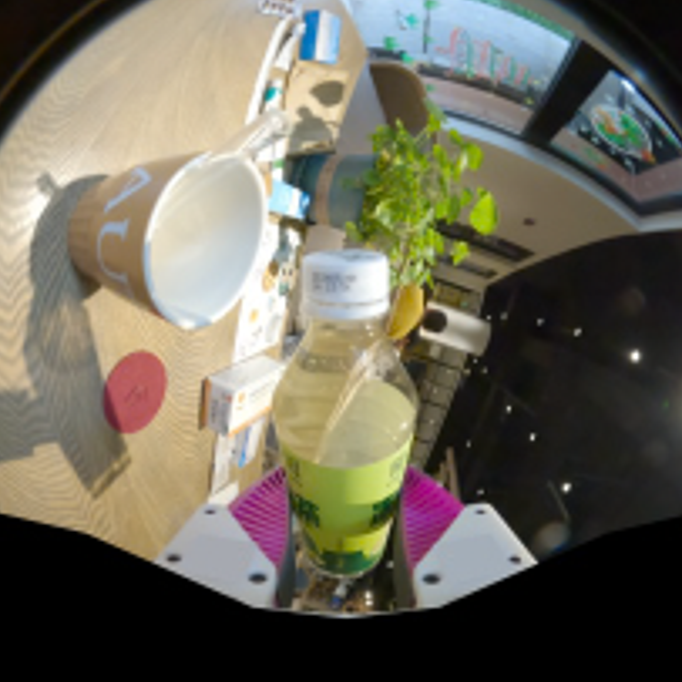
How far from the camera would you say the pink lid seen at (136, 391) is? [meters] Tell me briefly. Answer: Estimated at 0.239 m.
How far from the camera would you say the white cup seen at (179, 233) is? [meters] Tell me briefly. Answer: Estimated at 0.157 m.
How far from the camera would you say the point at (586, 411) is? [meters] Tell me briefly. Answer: Estimated at 2.034 m.
